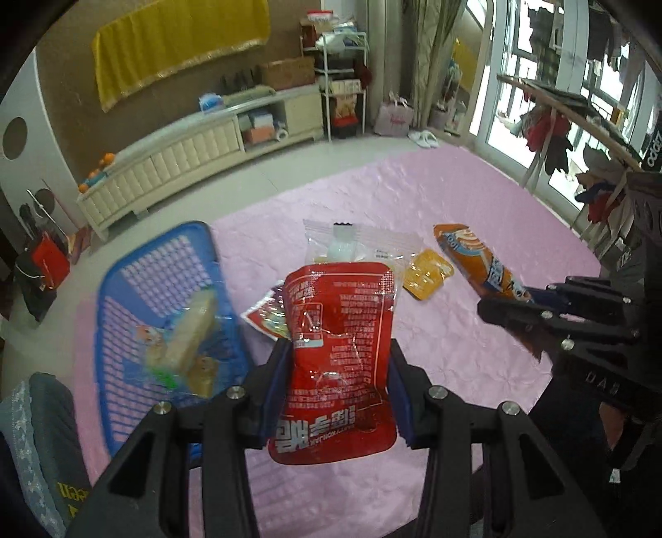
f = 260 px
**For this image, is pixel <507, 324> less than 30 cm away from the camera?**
Yes

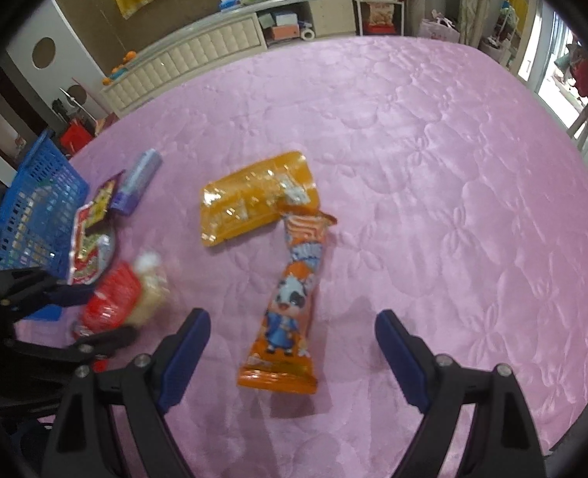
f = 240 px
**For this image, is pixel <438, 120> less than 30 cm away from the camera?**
Yes

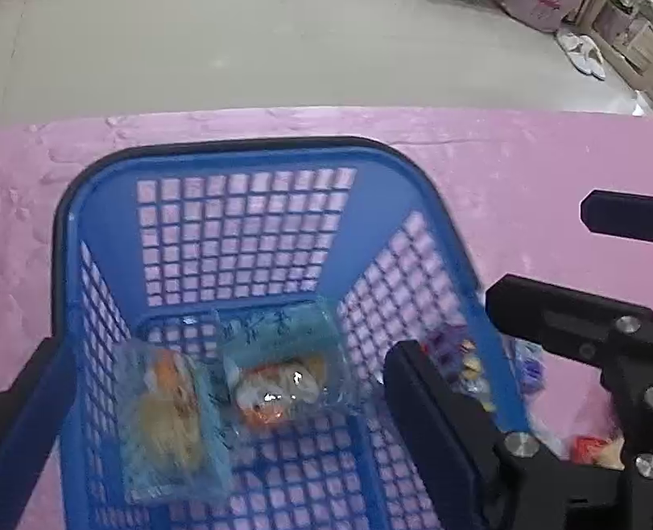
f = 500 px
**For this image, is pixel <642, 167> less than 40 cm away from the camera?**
No

